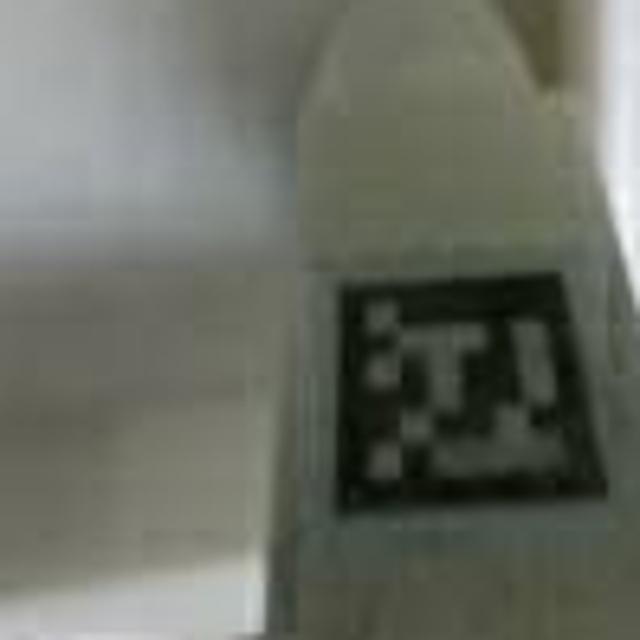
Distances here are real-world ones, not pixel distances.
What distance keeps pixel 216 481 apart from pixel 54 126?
3.6 centimetres

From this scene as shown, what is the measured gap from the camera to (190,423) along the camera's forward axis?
15.3 centimetres

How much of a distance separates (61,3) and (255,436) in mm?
44

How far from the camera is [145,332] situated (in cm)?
15.1

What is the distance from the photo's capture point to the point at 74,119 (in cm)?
14.4

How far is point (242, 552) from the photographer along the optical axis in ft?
0.471

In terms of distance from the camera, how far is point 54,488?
0.153 metres

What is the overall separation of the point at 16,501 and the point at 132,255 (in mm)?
27

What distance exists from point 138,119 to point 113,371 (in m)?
0.022

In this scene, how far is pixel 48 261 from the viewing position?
0.487 feet

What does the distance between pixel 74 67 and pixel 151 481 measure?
3.5cm

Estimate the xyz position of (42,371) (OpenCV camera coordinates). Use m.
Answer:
(-0.040, 0.004, 0.152)

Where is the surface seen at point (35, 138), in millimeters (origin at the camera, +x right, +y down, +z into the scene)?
(-39, -14, 144)

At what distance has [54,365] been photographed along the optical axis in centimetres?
15.2

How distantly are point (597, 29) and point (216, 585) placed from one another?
0.066 meters

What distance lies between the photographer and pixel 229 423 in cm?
15.3

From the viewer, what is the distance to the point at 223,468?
0.151m

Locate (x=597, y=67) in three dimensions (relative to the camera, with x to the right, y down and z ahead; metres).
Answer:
(0.034, -0.017, 0.121)
